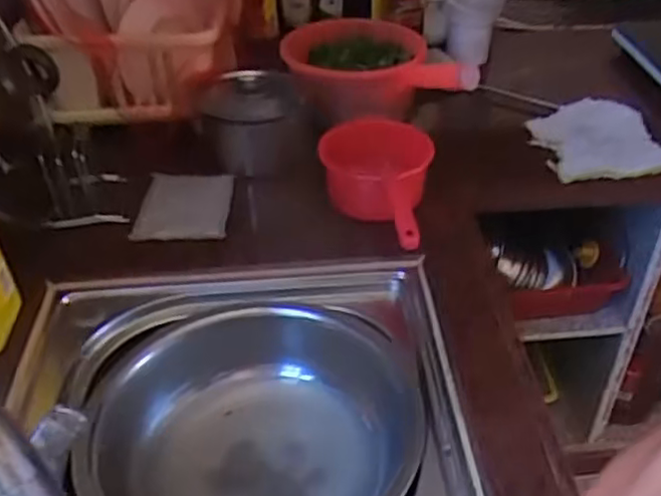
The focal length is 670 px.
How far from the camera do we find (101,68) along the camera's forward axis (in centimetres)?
97.7

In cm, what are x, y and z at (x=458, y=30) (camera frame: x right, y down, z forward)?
(22.9, -38.7, 119.8)

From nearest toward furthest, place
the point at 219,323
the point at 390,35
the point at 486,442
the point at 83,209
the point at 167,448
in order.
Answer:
the point at 486,442
the point at 167,448
the point at 219,323
the point at 83,209
the point at 390,35

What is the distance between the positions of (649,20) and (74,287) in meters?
1.266

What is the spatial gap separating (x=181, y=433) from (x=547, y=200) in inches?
22.08

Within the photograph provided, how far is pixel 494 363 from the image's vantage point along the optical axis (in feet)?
2.162

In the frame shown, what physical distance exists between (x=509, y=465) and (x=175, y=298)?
0.419 m

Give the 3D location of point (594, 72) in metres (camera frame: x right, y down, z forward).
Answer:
(0.575, -0.382, 1.441)

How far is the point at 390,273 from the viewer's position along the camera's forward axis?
79.9cm

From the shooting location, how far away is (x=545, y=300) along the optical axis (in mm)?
1169

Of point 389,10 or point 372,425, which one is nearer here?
point 372,425

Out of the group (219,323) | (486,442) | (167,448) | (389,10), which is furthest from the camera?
(389,10)

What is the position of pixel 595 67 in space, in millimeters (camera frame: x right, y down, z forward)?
(572, -389, 1428)

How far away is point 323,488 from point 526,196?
1.550ft

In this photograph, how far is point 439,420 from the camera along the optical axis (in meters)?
0.627

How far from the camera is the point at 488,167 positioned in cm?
93.5

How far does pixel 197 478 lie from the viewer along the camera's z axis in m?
0.693

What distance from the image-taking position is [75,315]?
0.768 metres

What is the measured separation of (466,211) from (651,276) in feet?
1.356

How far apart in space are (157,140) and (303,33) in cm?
28.5

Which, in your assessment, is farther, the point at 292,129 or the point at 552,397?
the point at 552,397

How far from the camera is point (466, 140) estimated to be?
1.308 meters
